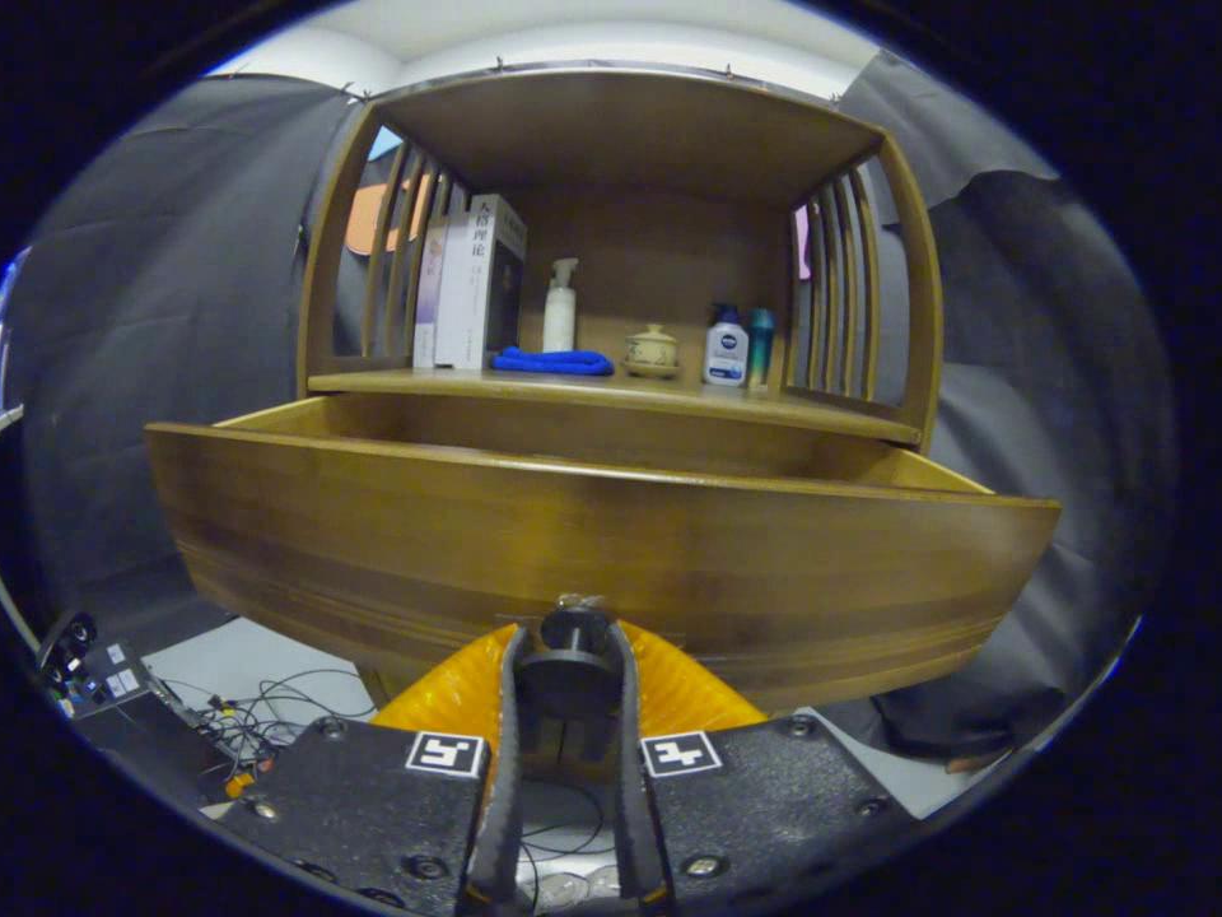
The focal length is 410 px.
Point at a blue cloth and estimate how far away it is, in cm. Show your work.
Pixel: (550, 362)
Opposite edges: (492, 360), (612, 364)
Span in pixels = sqrt((612 - 492)^2 + (364 - 360)^2) = 120 px
Actual span: about 14.5 cm
Depth = focal length * actual span / span in pixels = 410 * 14.5 / 120 = 49.5 cm
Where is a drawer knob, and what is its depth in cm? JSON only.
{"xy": [564, 633], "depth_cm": 12.0}
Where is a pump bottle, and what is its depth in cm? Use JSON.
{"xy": [560, 306], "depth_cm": 53.7}
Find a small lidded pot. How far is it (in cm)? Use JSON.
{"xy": [651, 347], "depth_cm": 51.7}
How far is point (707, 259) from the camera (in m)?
0.534
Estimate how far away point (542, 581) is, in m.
0.137
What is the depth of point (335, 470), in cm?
13.4
